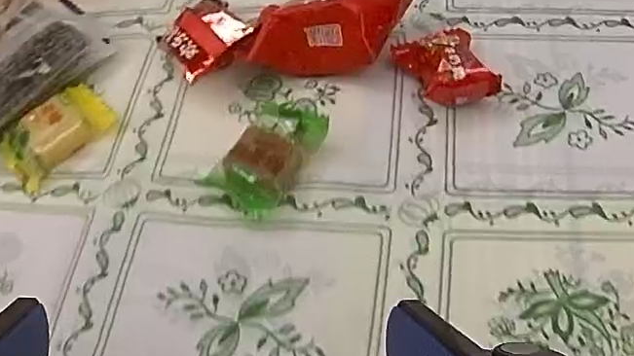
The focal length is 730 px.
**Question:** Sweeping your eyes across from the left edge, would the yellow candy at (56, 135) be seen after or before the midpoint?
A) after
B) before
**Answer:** B)

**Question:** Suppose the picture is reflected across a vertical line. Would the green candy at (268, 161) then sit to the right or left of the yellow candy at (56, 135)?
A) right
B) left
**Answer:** B)

